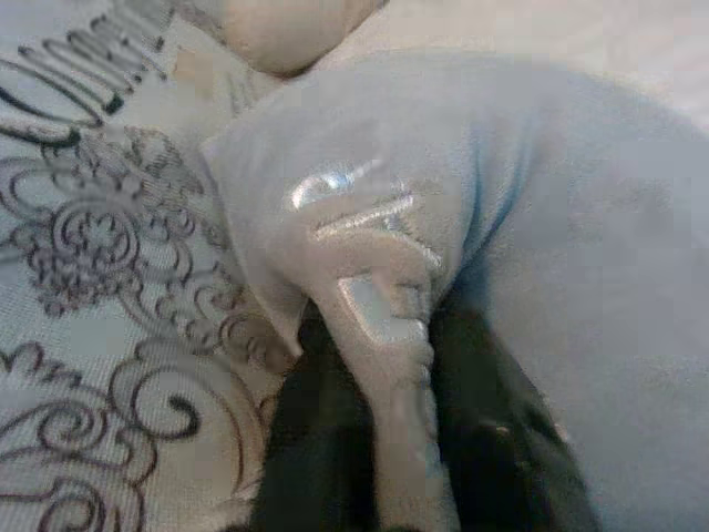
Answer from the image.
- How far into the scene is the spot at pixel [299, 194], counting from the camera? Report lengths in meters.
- 0.087 meters
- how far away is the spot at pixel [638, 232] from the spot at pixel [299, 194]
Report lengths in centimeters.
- 7.5 centimeters
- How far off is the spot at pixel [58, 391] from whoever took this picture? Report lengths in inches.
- 4.3 inches
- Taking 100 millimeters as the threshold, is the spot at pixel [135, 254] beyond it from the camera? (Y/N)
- Y
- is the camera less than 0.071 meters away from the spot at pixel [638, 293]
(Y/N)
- N
